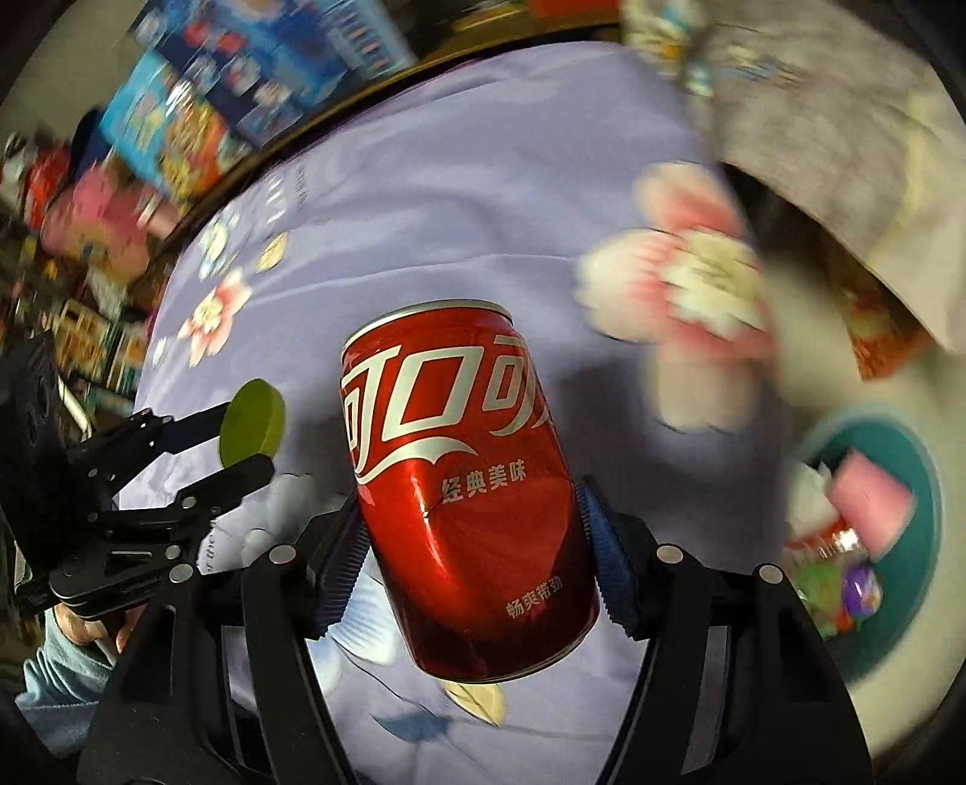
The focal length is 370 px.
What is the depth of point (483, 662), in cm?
7.3
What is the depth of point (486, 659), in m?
0.073
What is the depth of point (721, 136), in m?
0.274
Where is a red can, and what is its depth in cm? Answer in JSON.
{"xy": [468, 502], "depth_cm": 8.4}
